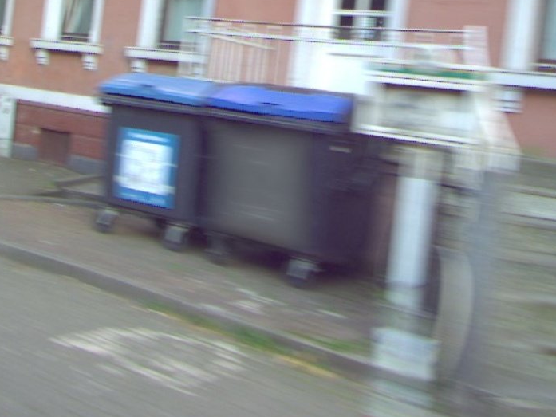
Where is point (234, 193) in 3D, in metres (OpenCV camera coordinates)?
(-0.33, -0.12, 6.14)

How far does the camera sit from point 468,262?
13.3 ft

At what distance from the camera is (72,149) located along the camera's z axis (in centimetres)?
1226

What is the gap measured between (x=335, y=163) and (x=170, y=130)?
5.24 ft

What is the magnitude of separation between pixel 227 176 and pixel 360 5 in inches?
138

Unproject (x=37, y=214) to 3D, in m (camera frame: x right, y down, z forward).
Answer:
(-2.30, 0.05, 7.69)

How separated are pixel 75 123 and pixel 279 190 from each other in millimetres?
7176

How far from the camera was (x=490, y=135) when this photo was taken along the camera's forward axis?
4540 millimetres

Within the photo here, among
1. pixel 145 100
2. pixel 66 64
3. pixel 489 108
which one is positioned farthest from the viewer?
pixel 66 64

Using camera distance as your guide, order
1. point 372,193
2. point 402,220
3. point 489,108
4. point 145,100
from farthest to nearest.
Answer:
point 145,100, point 372,193, point 402,220, point 489,108

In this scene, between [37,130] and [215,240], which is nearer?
[215,240]

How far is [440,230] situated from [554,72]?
284 cm

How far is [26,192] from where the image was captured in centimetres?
964

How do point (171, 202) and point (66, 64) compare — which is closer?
point (171, 202)

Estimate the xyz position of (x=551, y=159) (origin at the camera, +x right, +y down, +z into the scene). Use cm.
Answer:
(210, -36, 597)

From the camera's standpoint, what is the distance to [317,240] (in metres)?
5.73

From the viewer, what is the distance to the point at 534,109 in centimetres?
737

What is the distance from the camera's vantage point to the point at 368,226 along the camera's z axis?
6.47 meters

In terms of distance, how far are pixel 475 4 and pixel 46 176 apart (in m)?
6.56

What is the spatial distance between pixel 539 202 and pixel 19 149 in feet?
32.0

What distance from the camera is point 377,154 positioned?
5.99 metres

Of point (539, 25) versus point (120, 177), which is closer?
point (120, 177)

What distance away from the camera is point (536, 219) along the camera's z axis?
209 inches
